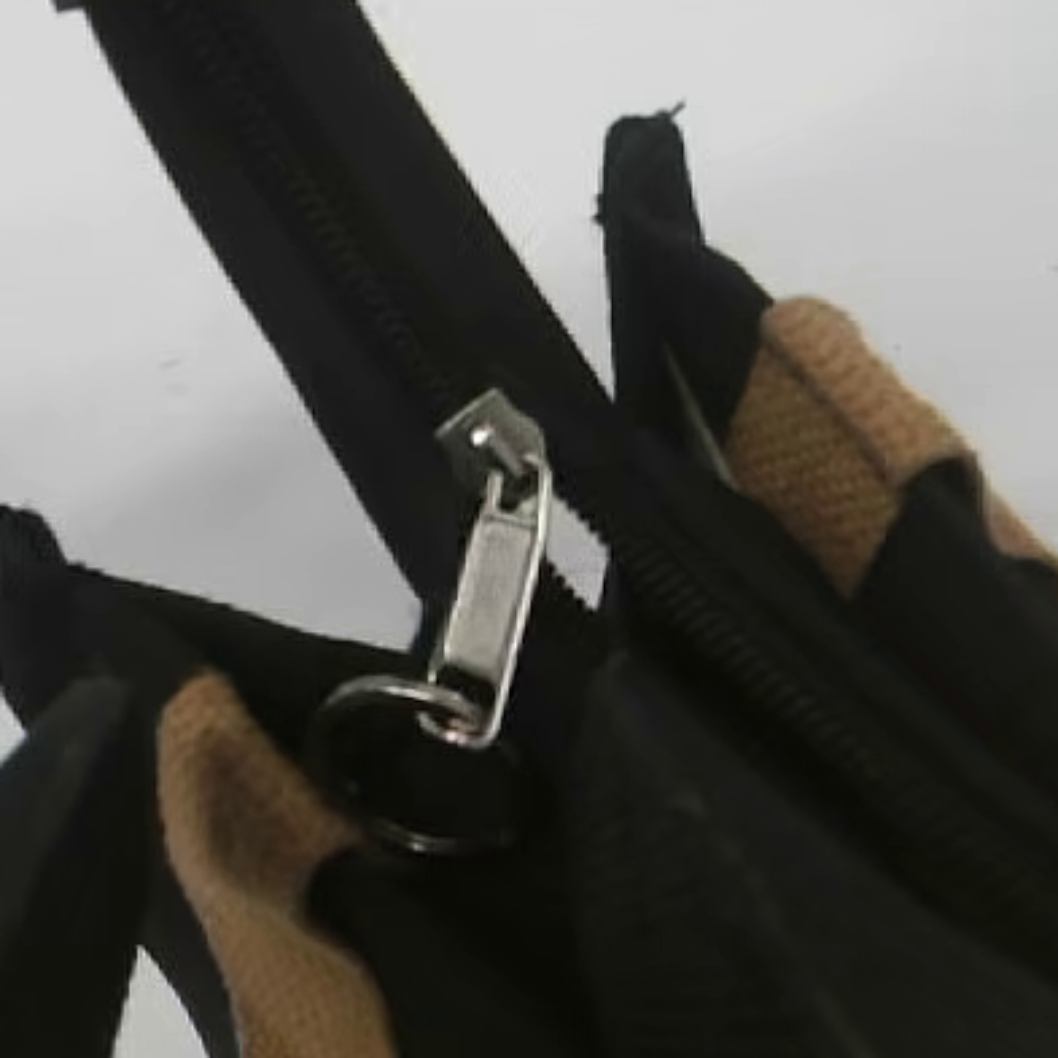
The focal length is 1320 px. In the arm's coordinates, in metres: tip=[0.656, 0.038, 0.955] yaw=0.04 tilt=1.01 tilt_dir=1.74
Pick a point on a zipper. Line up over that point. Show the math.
Zipper: pixel (485, 598)
Spot straight below the gripper: (370, 796)
Offset right in the image ~ 0.014 m
Offset up in the image ~ 0.014 m
Image right, in the arm's axes = (cos(yaw), sin(yaw)) = (cos(0.04), sin(0.04)) = (0.999, 0.040)
Image up, in the arm's axes = (-sin(yaw), cos(yaw)) = (-0.040, 0.999)
Move = offset right * image right + offset up * image up = 0.014 * (0.999, 0.040) + 0.014 * (-0.040, 0.999) = (0.013, 0.015) m
Goal = tip + move = (0.656, 0.038) + (0.013, 0.015) = (0.669, 0.053) m
Distance to move = sqrt(0.013**2 + 0.015**2) = 0.01985 m
Lined up before moving (within 0.02 m)? 0.01985 < 0.02, so yes
